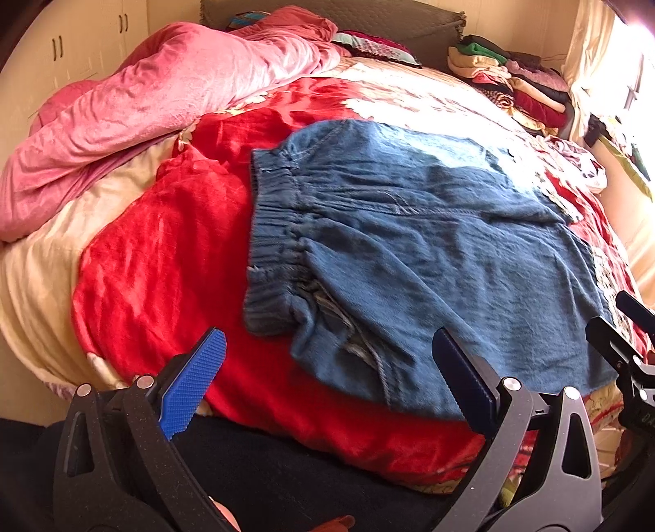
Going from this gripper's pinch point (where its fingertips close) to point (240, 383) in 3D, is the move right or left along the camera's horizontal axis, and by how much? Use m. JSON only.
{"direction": "left", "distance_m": 0.054}

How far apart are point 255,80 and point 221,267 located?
0.462 m

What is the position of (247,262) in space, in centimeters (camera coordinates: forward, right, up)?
(18.1, -6.0, -0.1)

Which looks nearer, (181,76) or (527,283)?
(527,283)

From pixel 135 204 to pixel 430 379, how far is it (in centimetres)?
31.3

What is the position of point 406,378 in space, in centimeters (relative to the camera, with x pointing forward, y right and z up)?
(12.7, 4.5, -6.7)

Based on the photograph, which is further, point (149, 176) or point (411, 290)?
point (149, 176)

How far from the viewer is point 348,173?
0.234 m

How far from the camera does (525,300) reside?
17.1cm

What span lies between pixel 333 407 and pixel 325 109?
0.366 m

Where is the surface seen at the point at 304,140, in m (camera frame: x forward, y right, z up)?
(0.266, -0.026, 0.139)

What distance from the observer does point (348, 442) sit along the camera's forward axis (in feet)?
0.424

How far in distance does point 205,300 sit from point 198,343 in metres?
0.085

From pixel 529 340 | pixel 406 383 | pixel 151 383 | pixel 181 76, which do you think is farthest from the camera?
pixel 181 76

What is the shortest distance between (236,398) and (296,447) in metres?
0.051

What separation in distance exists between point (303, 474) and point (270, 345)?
0.294ft

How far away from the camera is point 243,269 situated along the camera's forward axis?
17.9 cm

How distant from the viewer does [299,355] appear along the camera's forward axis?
0.133 m

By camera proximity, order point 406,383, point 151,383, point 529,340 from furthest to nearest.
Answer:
point 529,340 → point 406,383 → point 151,383

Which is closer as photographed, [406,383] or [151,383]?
[151,383]

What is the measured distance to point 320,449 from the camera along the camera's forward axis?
0.431 feet

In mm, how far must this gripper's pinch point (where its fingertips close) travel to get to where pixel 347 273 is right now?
37

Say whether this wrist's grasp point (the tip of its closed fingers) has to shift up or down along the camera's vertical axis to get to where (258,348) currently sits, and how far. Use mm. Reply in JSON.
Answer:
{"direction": "down", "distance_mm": 22}

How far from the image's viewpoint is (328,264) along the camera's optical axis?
156 millimetres

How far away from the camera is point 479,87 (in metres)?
1.142

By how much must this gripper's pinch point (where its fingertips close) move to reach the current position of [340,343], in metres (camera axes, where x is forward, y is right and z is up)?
(0.005, 0.008, -0.011)

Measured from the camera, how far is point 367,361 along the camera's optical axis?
132 mm
